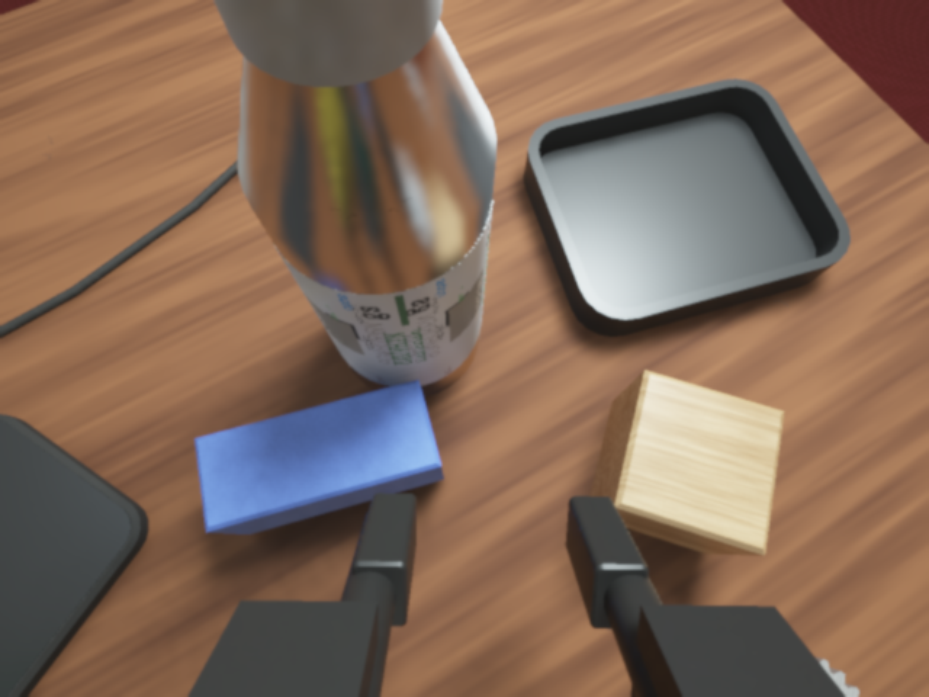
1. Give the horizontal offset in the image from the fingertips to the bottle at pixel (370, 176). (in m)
0.020 m left
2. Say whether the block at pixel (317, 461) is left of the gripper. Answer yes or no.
yes
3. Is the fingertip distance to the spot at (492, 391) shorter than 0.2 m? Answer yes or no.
yes
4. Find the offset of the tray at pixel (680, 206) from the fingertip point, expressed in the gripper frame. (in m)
0.077 m right, 0.062 m up, 0.116 m forward
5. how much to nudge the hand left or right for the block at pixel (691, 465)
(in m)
0.053 m right
